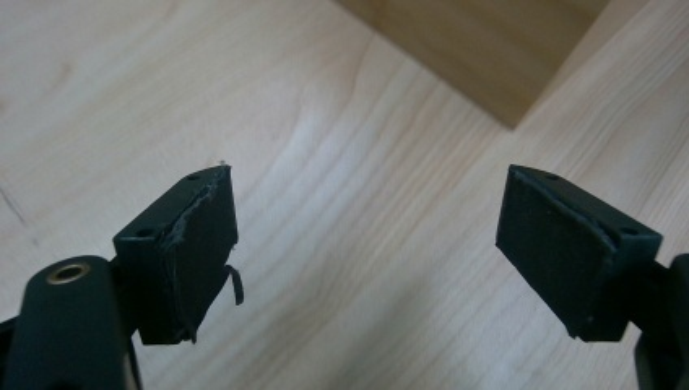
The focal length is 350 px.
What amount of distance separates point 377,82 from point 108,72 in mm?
134

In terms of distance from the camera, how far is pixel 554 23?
0.388 ft

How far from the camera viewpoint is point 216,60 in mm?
178

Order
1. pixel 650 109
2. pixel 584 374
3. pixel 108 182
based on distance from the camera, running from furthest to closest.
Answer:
1. pixel 650 109
2. pixel 108 182
3. pixel 584 374

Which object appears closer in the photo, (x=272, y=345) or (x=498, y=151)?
(x=272, y=345)

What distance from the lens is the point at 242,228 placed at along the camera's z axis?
14.0 centimetres

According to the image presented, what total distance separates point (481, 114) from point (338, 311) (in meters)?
0.111

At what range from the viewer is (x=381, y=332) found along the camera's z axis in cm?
12.4

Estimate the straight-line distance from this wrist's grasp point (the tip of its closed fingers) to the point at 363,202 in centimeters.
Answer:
3.4

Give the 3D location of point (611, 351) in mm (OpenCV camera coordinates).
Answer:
(94, 55, 122)

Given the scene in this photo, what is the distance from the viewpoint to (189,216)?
7.3cm

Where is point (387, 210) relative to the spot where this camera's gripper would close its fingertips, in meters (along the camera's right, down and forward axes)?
(0.008, 0.004, 0.033)

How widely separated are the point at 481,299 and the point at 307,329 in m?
0.064

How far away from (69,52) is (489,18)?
0.665 ft

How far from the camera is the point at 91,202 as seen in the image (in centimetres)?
14.4

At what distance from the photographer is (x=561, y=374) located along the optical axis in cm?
11.9

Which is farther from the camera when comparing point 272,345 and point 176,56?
point 176,56

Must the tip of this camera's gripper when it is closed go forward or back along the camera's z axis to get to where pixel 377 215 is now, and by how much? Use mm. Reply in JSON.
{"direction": "forward", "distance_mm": 32}

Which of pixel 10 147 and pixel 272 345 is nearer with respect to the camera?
pixel 272 345

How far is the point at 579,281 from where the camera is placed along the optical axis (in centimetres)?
6.4

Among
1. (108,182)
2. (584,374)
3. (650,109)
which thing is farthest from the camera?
(650,109)

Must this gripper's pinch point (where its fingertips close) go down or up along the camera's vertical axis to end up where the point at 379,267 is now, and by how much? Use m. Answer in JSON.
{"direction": "down", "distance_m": 0.025}

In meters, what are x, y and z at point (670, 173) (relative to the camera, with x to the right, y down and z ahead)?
(0.143, -0.010, 0.154)

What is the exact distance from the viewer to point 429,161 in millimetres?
155

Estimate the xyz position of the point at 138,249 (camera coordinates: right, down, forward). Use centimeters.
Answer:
(-3.8, 1.0, 6.4)

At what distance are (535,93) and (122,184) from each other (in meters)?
0.173

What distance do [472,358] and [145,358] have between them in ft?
0.367
